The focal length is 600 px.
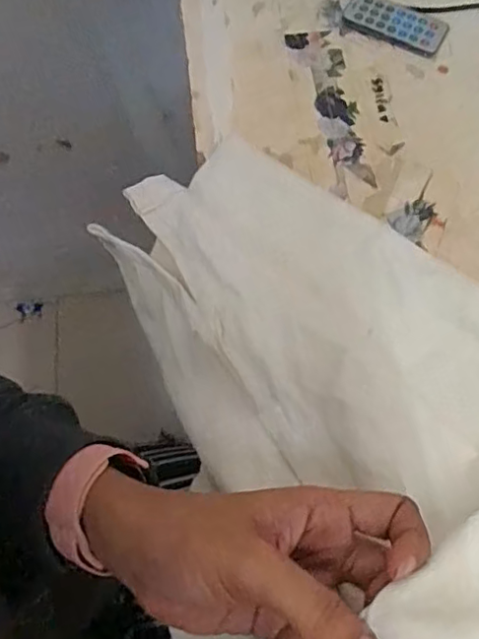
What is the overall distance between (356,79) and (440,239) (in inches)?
6.10

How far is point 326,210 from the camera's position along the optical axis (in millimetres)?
424

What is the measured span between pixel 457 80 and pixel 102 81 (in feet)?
1.55

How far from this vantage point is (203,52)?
50.1cm

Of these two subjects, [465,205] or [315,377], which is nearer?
[315,377]

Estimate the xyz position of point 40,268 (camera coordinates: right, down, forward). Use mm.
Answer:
(-371, -96, 1132)

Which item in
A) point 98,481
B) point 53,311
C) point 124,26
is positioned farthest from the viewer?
point 53,311

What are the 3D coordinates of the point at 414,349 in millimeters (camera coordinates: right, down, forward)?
(113, 19, 386)

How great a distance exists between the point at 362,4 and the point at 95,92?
41.4 centimetres

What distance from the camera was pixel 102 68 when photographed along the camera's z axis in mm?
758

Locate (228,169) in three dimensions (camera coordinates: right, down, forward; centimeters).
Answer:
(-0.8, -11.0, 44.2)

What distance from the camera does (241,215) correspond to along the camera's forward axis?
41.7 centimetres

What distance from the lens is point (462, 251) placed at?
0.42 meters

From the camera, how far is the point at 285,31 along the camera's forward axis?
0.50m

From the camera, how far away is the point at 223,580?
0.23m

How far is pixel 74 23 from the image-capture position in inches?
27.42

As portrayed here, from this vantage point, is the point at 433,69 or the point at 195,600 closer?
the point at 195,600

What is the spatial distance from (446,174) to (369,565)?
0.970 feet

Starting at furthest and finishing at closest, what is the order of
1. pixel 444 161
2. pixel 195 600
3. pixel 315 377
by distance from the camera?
pixel 444 161 → pixel 315 377 → pixel 195 600

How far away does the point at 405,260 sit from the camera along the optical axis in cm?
40.5

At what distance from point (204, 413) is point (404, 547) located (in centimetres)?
16.0

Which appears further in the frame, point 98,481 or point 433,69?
point 433,69

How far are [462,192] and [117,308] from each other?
35.50 inches
